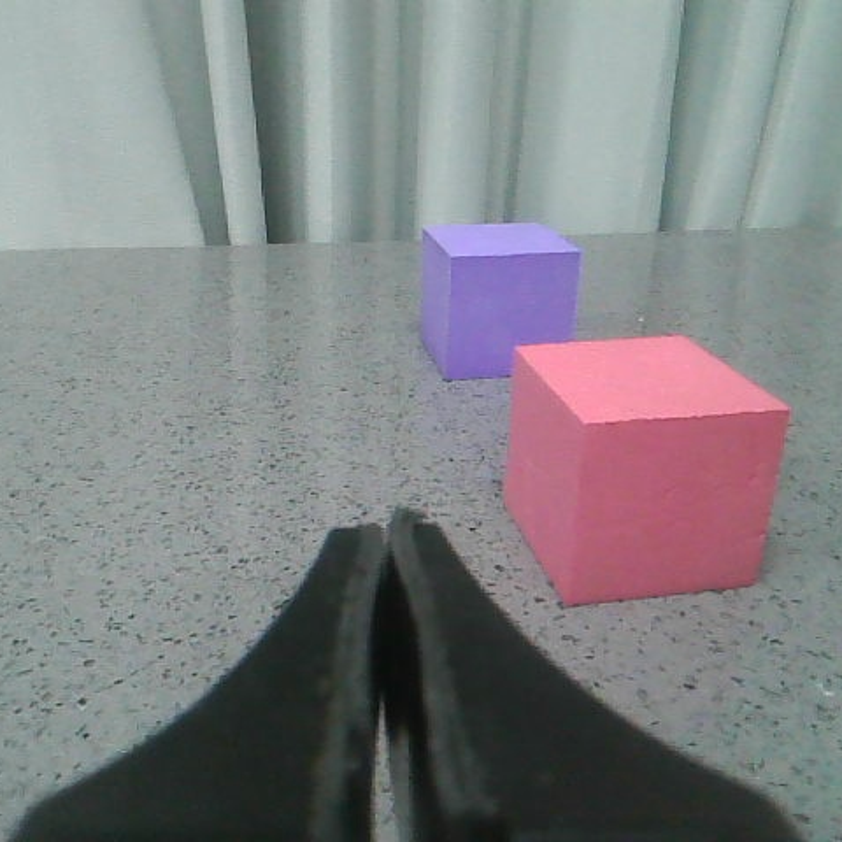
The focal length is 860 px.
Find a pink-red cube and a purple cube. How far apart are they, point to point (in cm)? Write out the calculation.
Pink-red cube: pixel (644, 442), depth: about 23.2 cm
Purple cube: pixel (499, 281), depth: about 38.7 cm
Gap across the image: about 6.4 cm
Depth gap = 38.7 - 23.2 = 15.5 cm
Straight-line distance = sqrt(gap across the image^2 + depth gap^2) = sqrt(6.4^2 + 15.5^2) = 16.8 cm
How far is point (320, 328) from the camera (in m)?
0.468
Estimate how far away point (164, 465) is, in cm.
32.5
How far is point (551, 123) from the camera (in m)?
0.654
